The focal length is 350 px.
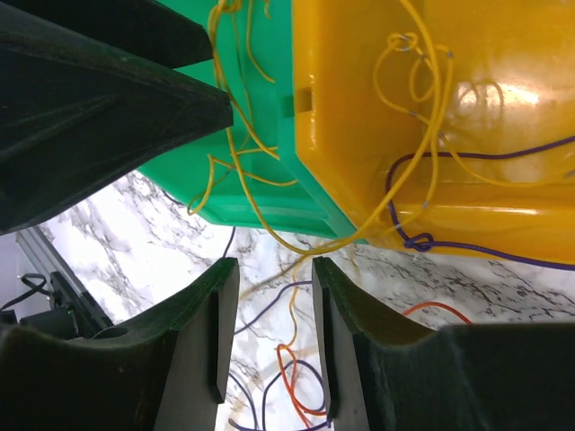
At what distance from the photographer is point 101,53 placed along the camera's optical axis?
0.302ft

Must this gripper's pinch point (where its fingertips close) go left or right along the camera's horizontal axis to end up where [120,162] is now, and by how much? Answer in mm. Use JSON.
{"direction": "left", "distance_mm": 49}

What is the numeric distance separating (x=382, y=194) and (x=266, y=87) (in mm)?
126

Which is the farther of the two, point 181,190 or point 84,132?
point 181,190

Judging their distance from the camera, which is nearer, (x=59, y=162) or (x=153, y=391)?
(x=153, y=391)

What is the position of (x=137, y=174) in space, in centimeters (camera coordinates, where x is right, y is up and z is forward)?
(-15.0, 4.2, 34.6)

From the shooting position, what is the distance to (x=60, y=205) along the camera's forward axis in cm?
10.9

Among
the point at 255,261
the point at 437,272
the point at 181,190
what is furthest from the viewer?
the point at 255,261

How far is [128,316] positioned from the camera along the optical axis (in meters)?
0.400

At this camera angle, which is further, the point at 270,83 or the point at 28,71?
the point at 270,83

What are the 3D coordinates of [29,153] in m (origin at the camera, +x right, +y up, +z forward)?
(-0.074, 0.018, 0.099)

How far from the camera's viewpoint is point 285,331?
24.5cm

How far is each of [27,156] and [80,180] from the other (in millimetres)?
15

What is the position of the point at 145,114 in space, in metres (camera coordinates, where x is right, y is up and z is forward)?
(-0.044, 0.031, 0.107)

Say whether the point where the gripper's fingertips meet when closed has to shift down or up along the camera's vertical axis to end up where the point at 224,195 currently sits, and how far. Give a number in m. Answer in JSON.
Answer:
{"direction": "up", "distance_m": 0.032}

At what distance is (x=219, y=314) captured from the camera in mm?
107

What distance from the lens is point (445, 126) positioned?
0.149 meters

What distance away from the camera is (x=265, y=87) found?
0.223 m

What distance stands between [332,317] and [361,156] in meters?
0.056

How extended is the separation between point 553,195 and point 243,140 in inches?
6.97

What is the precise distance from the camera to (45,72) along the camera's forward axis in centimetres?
8.8

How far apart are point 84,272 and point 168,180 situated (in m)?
0.351

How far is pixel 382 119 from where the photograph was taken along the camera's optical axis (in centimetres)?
12.9

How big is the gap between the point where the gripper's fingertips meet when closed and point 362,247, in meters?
0.068

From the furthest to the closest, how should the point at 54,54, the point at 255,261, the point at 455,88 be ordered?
the point at 255,261 > the point at 455,88 > the point at 54,54

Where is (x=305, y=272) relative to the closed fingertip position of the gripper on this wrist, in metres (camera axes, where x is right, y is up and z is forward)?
(0.016, -0.016, 0.078)
